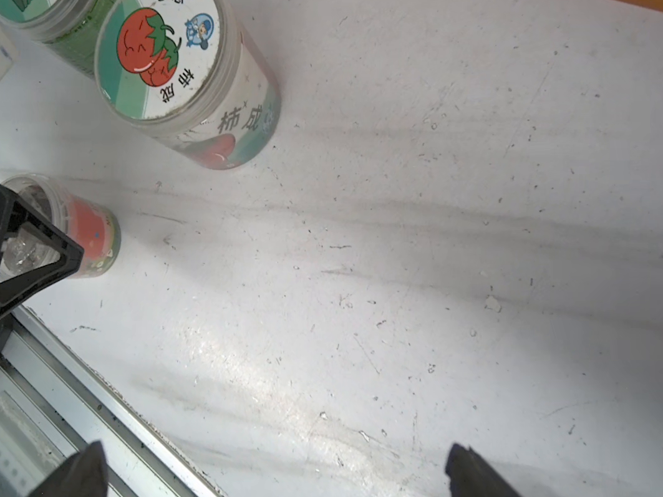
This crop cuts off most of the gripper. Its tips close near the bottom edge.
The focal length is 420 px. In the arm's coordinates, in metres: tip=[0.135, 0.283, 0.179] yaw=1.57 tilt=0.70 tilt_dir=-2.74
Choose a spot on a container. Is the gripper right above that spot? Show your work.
Container: at (184, 77)
Where the gripper would land: (362, 374)
Gap right in the picture ≈ -0.074 m
Gap up in the picture ≈ 0.143 m
Picture right, in the arm's axes = (cos(yaw), sin(yaw)) = (cos(1.57), sin(1.57)) = (0.001, 1.000)
Picture up, in the arm's axes = (-sin(yaw), cos(yaw)) = (-1.000, 0.001)
Move = gap right × picture right + gap up × picture up = -0.074 × (0.001, 1.000) + 0.143 × (-1.000, 0.001) = (-0.143, -0.074) m
Target = tip + move = (0.135, 0.283) + (-0.143, -0.074) = (-0.008, 0.209) m
Distance to move = √((-0.143)² + (-0.074)²) = 0.161 m
Lined up (within 0.02 m)? 0.161 ≥ 0.02, so no
